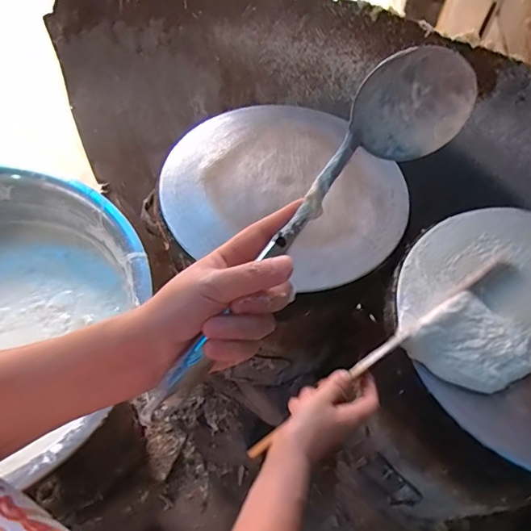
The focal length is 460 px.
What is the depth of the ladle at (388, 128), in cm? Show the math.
Endpoints: (477, 76), (141, 413)
Real span ≈ 34.2 cm
Span in pixels = √((477 − 141)² + (413 − 76)²) = 476 px
Distance from the camera = focal length × real span ÷ span in pixels = 460 × 34.2 ÷ 476 = 33.1 cm
